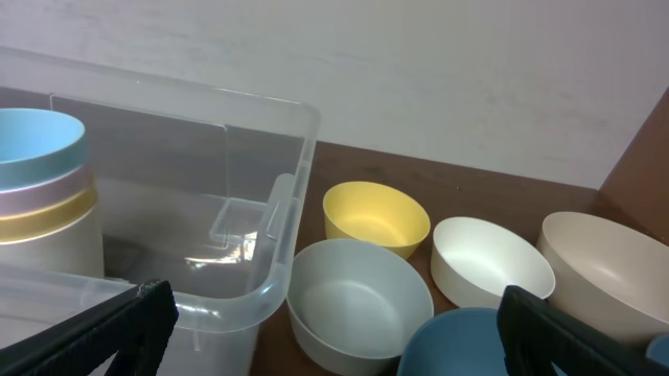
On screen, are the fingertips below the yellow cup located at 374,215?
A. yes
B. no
A. yes
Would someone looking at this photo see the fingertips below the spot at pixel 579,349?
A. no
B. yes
A. no
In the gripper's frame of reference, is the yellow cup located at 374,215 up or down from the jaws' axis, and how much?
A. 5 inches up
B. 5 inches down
B. 5 inches down
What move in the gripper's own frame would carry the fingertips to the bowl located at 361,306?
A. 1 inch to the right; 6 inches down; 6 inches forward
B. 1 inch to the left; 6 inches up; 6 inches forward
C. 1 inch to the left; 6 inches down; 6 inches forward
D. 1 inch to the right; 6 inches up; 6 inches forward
A. 1 inch to the right; 6 inches down; 6 inches forward
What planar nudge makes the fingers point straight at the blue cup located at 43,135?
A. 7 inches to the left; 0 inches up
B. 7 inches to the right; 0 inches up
A. 7 inches to the left; 0 inches up
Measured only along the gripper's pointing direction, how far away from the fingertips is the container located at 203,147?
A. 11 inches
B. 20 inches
A. 11 inches
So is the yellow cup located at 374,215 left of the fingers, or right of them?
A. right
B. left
A. right
